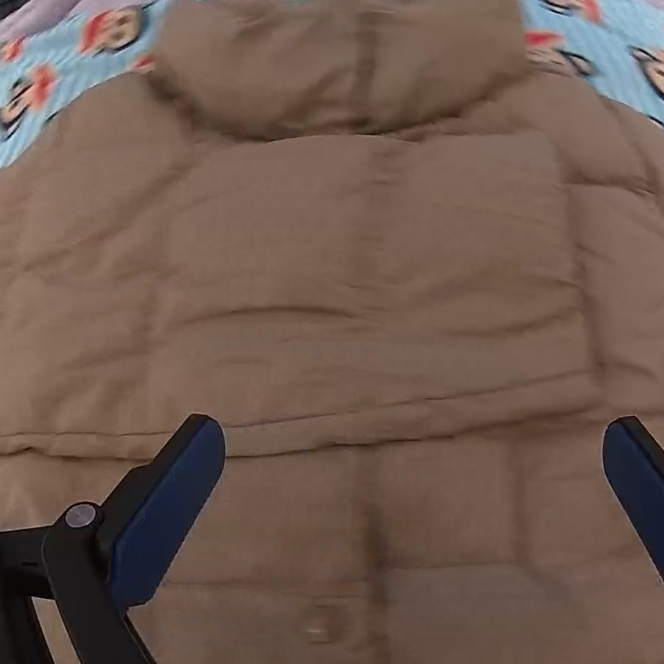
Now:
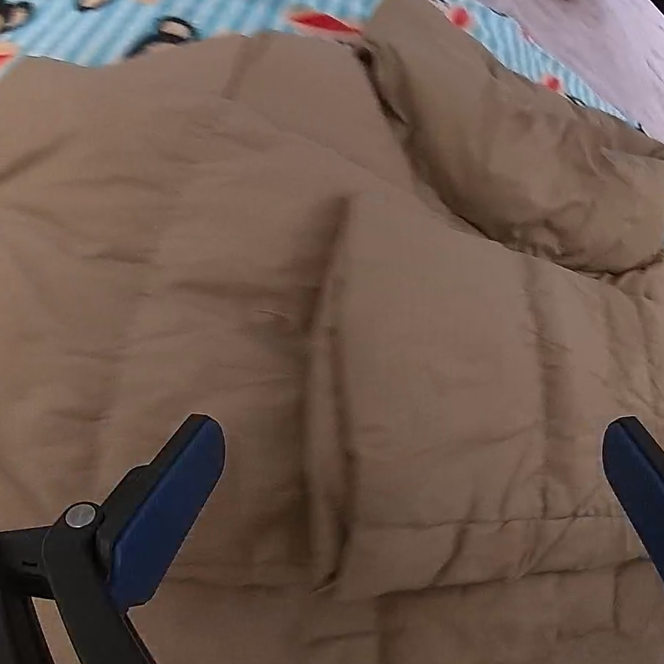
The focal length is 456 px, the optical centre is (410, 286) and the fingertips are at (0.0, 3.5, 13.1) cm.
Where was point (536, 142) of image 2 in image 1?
[279, 42]
